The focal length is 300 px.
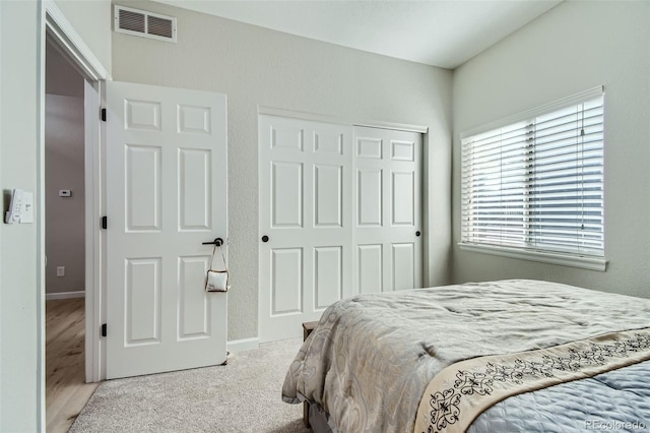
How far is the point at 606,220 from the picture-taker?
2.10 m

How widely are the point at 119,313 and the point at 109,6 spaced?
224 centimetres

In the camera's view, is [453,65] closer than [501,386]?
No

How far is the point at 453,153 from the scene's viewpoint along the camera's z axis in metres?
3.52

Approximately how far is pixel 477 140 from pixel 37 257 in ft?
11.8

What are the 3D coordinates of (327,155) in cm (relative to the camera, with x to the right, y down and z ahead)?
(3, -61, 300)

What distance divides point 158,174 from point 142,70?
2.80 ft

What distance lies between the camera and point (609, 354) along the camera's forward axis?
90cm

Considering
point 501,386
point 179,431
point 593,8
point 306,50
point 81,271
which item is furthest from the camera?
point 81,271

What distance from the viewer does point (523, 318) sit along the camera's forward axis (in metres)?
1.22

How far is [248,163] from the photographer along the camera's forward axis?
105 inches

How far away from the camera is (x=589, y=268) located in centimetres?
220

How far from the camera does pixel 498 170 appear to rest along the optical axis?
2994 mm

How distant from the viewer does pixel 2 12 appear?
1.09 metres

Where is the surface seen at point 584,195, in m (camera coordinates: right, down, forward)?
(1.92, -0.15, 2.25)

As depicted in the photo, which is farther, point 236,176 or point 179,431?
point 236,176

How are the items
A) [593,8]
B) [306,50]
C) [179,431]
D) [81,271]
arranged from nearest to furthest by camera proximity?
1. [179,431]
2. [593,8]
3. [306,50]
4. [81,271]

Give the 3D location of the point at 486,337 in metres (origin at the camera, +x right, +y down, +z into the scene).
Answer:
(0.55, 0.41, 1.02)

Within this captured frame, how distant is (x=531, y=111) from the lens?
2.61 meters

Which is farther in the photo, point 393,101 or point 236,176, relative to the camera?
point 393,101

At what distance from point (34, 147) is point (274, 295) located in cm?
200

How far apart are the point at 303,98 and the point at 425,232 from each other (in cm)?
196

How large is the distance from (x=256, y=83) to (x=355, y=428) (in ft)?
8.63
